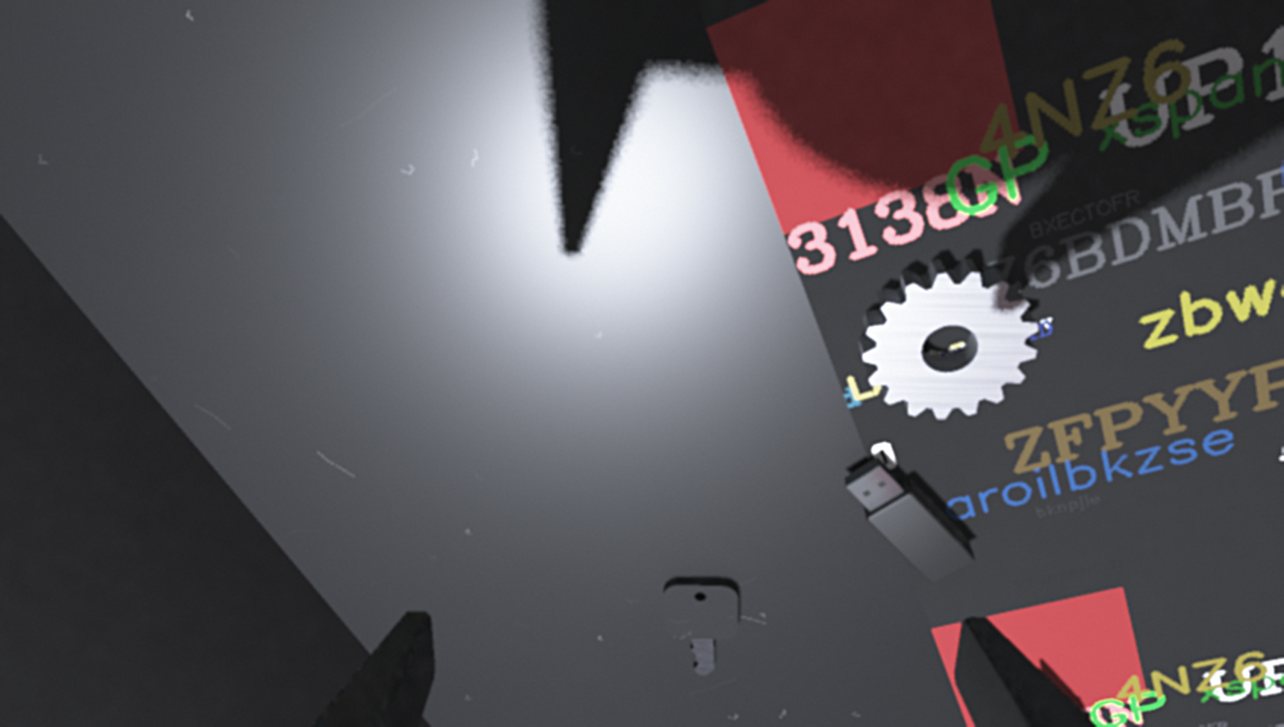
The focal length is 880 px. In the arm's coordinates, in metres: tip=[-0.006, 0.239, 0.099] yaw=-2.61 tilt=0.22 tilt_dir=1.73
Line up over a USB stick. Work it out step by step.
USB stick: at (910, 521)
Where the gripper would land: (707, 353)
Offset right in the image ≈ 0.061 m
Offset up in the image ≈ -0.048 m
Image right, in the arm's axes = (cos(yaw), sin(yaw)) = (cos(-2.61), sin(-2.61)) = (-0.862, -0.507)
Image up, in the arm's axes = (-sin(yaw), cos(yaw)) = (0.507, -0.862)
Move = offset right · image right + offset up · image up = 0.061 · (-0.862, -0.507) + (-0.048) · (0.507, -0.862) = (-0.077, 0.010) m
New position = tip + move = (-0.006, 0.239) + (-0.077, 0.010) = (-0.083, 0.249) m
Length of the move = √((-0.077)² + 0.010²) = 0.078 m
Lined up before the move (within 0.02 m)? 0.078 ≥ 0.02, so no
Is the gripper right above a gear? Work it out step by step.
Gear: at (933, 309)
Where the gripper would land: (707, 353)
Offset right in the image ≈ 0.056 m
Offset up in the image ≈ 0.022 m
Image right, in the arm's axes = (cos(yaw), sin(yaw)) = (cos(-2.61), sin(-2.61)) = (-0.862, -0.507)
Image up, in the arm's axes = (-sin(yaw), cos(yaw)) = (0.507, -0.862)
Move = offset right · image right + offset up · image up = 0.056 · (-0.862, -0.507) + 0.022 · (0.507, -0.862) = (-0.037, -0.047) m
New position = tip + move = (-0.006, 0.239) + (-0.037, -0.047) = (-0.043, 0.192) m
Length of the move = √((-0.037)² + (-0.047)²) = 0.060 m
Lined up (within 0.02 m)? 0.060 ≥ 0.02, so no
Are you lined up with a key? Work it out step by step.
Key: at (701, 614)
Where the gripper would land: (707, 353)
Offset right in the image ≈ 0.002 m
Offset up in the image ≈ -0.097 m
Image right, in the arm's axes = (cos(yaw), sin(yaw)) = (cos(-2.61), sin(-2.61)) = (-0.862, -0.507)
Image up, in the arm's axes = (-sin(yaw), cos(yaw)) = (0.507, -0.862)
Move = offset right · image right + offset up · image up = 0.002 · (-0.862, -0.507) + (-0.097) · (0.507, -0.862) = (-0.051, 0.083) m
New position = tip + move = (-0.006, 0.239) + (-0.051, 0.083) = (-0.057, 0.322) m
Length of the move = √((-0.051)² + 0.083²) = 0.097 m
Lined up (within 0.02 m)? 0.097 ≥ 0.02, so no
